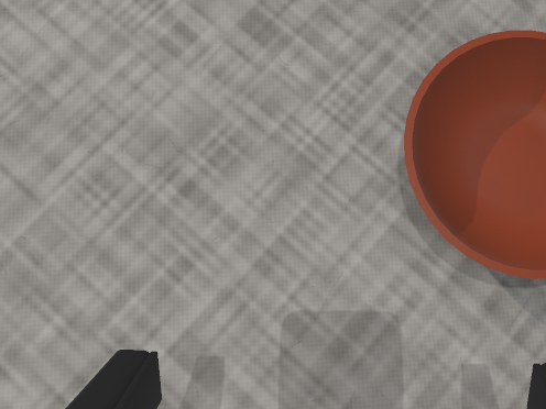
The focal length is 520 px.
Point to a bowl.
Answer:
[531,154]

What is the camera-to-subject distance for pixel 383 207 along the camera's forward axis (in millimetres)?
203

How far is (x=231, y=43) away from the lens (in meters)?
0.222

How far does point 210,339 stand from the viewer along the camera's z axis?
0.201 m

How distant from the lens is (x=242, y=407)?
19.6 cm

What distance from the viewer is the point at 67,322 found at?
0.208 m

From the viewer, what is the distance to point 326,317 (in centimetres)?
19.8

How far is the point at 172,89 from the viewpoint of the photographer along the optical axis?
220 mm

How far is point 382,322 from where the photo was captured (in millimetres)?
196

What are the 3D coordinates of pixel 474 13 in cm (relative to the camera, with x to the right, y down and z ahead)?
(8.7, -8.3, 21.4)

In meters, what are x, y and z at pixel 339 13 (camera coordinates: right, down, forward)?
(0.029, -0.082, 0.220)
